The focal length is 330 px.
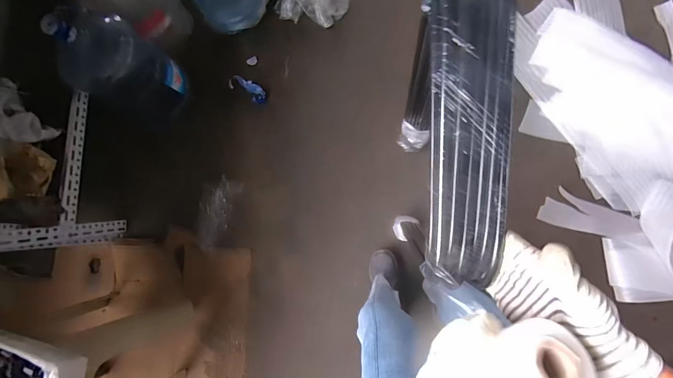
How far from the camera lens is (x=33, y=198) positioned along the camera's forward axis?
0.99m

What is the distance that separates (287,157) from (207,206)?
0.34m

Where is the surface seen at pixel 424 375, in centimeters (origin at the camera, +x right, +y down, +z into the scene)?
(7.6, 16.1, 28.6)

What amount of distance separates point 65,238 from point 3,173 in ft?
0.90

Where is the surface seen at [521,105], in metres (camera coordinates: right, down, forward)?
(0.635, -0.289, 1.143)

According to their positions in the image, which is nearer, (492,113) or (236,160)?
(492,113)

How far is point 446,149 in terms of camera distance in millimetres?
316

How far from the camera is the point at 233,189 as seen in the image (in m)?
1.24

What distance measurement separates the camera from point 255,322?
1.22 metres

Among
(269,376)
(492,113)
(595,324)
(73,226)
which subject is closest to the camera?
(595,324)

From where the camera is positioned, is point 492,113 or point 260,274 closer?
point 492,113

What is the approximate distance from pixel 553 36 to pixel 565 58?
85 mm

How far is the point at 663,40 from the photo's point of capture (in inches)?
44.98

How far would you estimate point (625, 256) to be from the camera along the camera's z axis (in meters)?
1.02

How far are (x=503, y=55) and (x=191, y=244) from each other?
47.39 inches

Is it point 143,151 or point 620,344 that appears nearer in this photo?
point 620,344

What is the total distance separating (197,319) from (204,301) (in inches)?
2.52

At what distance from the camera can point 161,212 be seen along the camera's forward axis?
129.3 cm

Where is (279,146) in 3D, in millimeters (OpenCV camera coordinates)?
(-218, -162, 1275)

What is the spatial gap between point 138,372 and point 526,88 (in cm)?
168.6

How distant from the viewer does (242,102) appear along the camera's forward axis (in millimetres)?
1288

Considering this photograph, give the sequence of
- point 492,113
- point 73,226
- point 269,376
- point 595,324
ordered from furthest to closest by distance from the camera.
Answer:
point 269,376, point 73,226, point 492,113, point 595,324

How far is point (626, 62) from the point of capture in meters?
1.07
